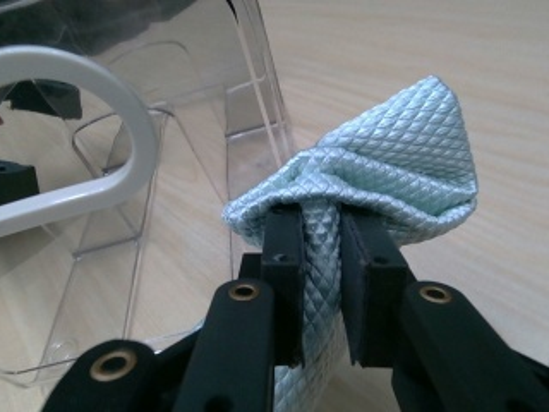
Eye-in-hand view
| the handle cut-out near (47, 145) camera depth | 34.5 cm |
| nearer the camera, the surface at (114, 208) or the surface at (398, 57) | The surface at (114, 208) |
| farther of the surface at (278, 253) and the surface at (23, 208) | The surface at (23, 208) |
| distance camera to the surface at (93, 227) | 24.7 cm |
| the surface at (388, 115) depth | 9.5 cm |
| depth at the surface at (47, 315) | 20.3 cm |
